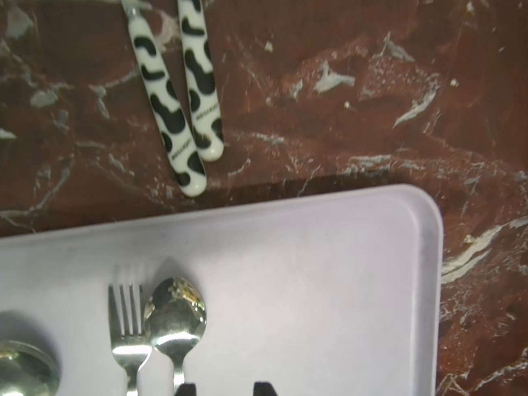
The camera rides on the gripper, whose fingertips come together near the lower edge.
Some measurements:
the spoon located at (174, 312) lateral offset from the fingertips: 3 cm left
lateral move to align with the fork located at (131, 347): 6 cm left
axial distance tip to the fork located at (131, 347): 6 cm
fingertip approach offset of the spoon located at (174, 312): 5 cm
